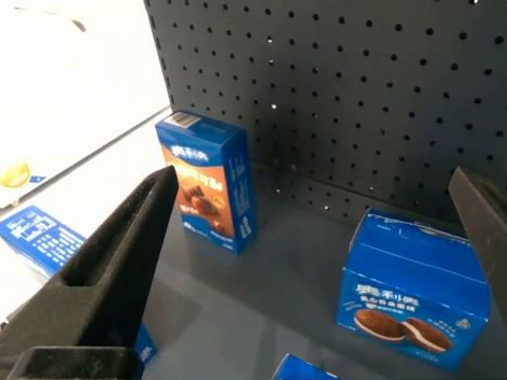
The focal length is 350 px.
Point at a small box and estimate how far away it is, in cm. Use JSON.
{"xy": [206, 183], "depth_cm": 35.6}
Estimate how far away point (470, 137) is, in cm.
31.7
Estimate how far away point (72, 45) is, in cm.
194.2
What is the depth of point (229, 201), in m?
0.358
